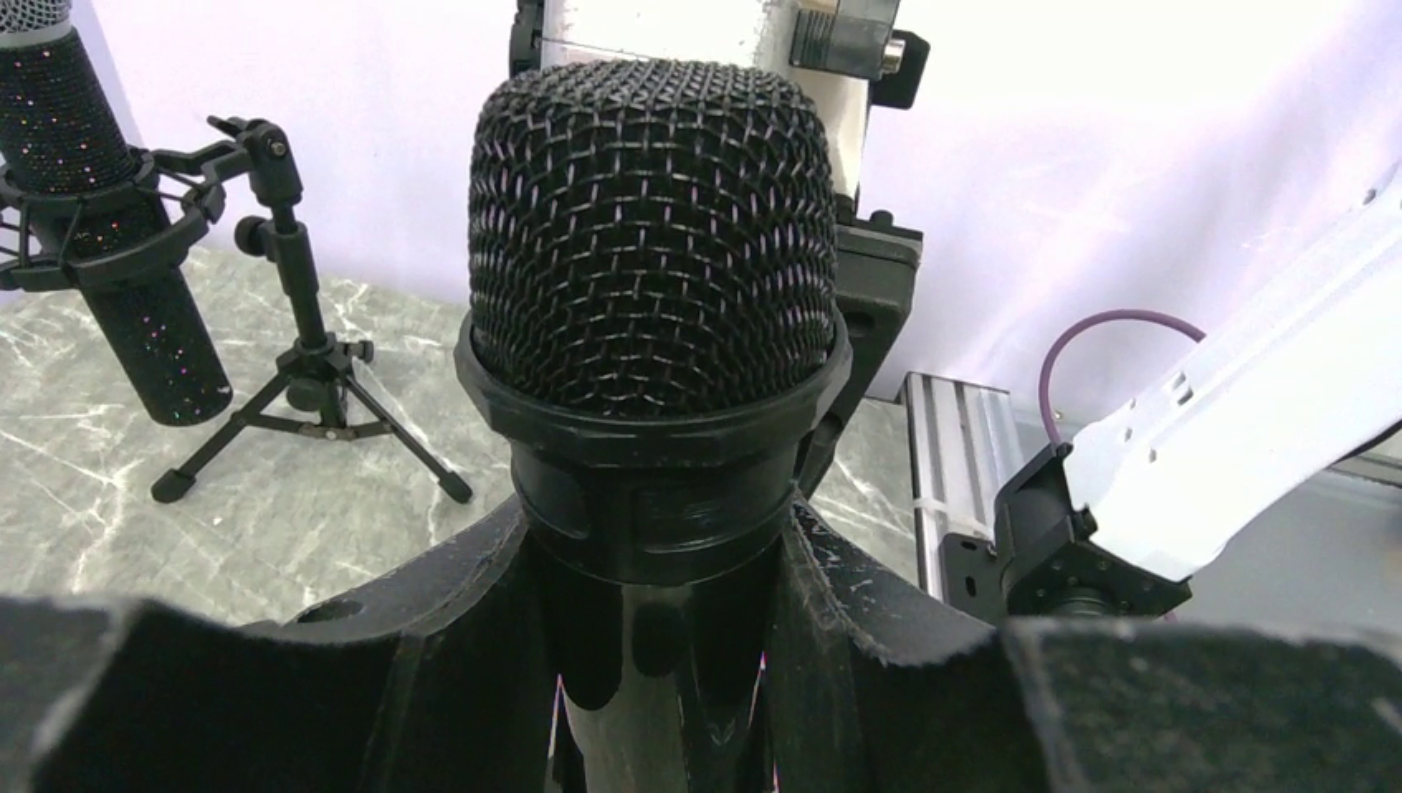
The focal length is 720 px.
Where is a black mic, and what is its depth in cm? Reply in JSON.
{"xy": [655, 354], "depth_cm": 7.8}
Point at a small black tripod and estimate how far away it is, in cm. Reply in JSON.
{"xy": [313, 375], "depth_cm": 42.3}
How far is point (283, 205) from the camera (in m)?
0.365
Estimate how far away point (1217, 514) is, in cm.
28.9
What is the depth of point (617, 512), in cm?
9.1
